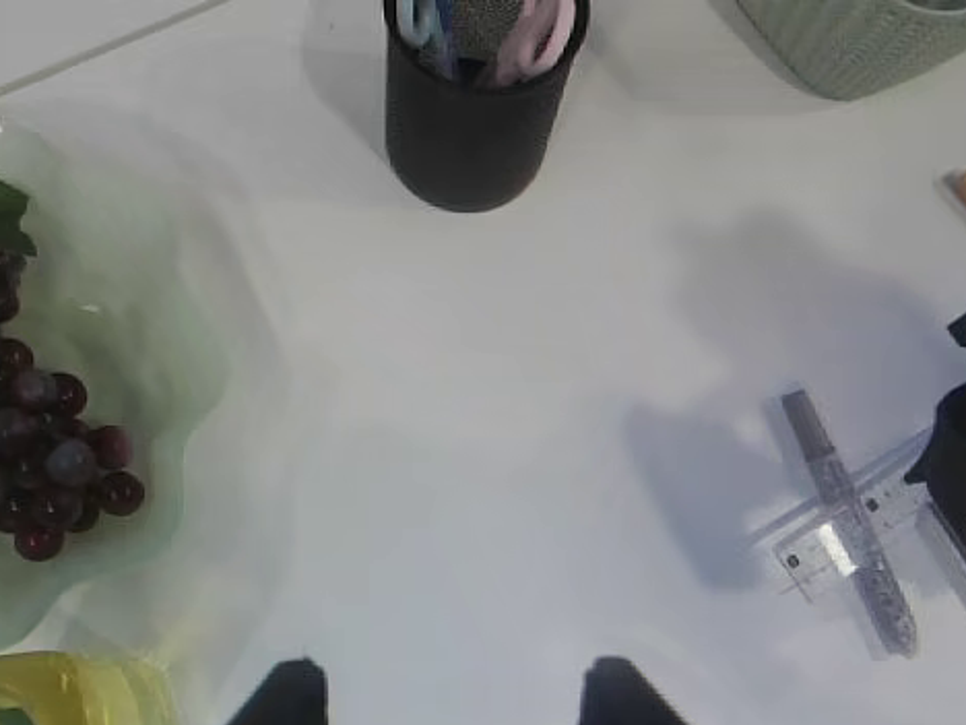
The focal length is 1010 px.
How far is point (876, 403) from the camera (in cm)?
49.0
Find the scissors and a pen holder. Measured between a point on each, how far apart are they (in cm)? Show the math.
Scissors: at (533, 42), depth: about 40.4 cm
Pen holder: at (465, 145), depth: about 44.1 cm
Difference across the image: about 3.9 cm
Depth difference = 44.1 - 40.4 = 3.7 cm
Straight-line distance = sqrt(difference across the image^2 + depth difference^2) = sqrt(3.9^2 + 3.7^2) = 5.4 cm
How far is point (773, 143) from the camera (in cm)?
51.9
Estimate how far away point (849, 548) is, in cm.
47.0
